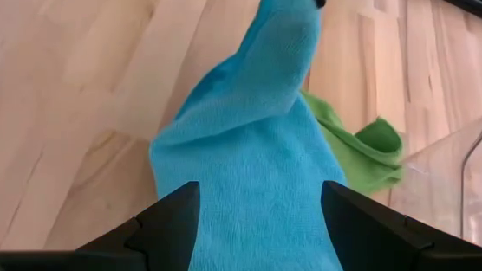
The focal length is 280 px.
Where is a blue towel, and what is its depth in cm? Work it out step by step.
Location: (250, 159)
Endpoints: (152, 165), (323, 139)
Span in pixels = sqrt((323 - 152)**2 + (165 - 139)**2) = 173 px
Actual span ~ 13.1 cm
Distance from the camera = focal length * actual span / span in pixels = 280 * 13.1 / 173 = 21.2 cm
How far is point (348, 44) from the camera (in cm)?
36.4
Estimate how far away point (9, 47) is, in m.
0.235
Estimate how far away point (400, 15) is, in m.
0.427
